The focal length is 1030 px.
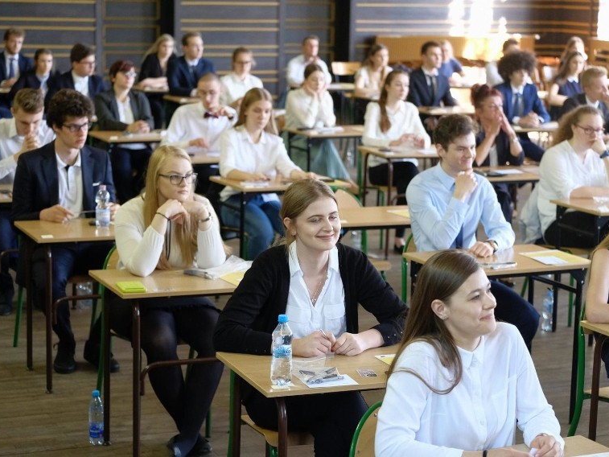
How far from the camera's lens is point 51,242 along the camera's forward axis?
4.75 meters

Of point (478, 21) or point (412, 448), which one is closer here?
point (412, 448)

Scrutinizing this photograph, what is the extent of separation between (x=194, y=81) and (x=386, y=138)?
374cm

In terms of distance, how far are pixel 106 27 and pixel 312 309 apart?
1115 centimetres

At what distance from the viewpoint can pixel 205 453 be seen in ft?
13.7

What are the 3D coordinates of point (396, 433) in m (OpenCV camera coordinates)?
(0.23, 0.51, 2.55)

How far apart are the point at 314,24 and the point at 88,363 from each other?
10605mm

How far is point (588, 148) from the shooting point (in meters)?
6.13

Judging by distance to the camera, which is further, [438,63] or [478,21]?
[478,21]

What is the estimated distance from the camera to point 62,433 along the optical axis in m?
4.40

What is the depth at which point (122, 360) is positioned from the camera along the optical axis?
535 cm

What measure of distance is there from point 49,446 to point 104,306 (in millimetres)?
610

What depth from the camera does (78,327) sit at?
5885mm

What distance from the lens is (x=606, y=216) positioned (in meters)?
5.59

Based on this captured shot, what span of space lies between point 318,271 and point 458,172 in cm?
170

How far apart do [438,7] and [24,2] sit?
624 cm

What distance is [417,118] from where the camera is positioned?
8332mm

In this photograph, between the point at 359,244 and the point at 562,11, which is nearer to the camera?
the point at 359,244

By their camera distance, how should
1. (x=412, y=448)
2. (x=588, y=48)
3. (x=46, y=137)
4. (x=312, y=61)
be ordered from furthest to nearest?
(x=588, y=48), (x=312, y=61), (x=46, y=137), (x=412, y=448)

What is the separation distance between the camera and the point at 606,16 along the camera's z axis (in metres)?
15.9

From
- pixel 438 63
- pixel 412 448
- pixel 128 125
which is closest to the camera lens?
pixel 412 448

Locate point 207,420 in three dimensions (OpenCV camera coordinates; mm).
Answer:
(-409, 806, 4350)

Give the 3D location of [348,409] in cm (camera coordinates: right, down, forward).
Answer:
(14, 56, 322)
